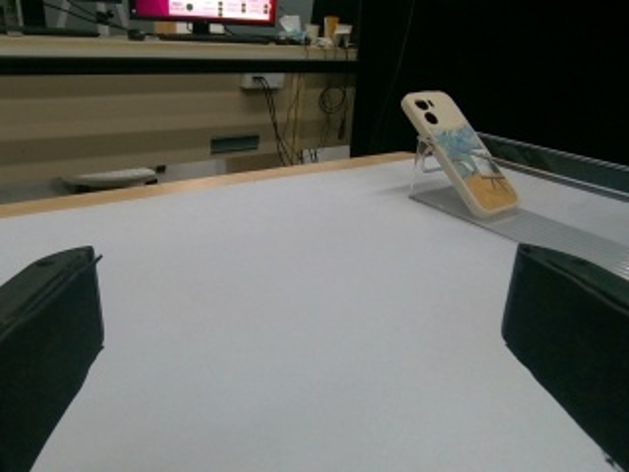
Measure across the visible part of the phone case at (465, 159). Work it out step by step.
Physical size ≈ 16.5 cm
Edge pixels: (422, 94), (500, 211)
Size in pixels = √((500 − 422)² + (211 − 94)²) = 141 px
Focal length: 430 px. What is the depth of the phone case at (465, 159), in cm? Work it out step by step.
Depth = focal length × physical size / size in pixels = 430 × 16.5 / 141 = 50.3 cm
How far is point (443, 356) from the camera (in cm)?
25.6
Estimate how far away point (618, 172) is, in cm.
39.8
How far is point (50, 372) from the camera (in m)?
0.072
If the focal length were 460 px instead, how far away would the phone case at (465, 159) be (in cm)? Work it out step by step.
Depth = focal length × physical size / size in pixels = 460 × 16.5 / 141 = 53.8 cm
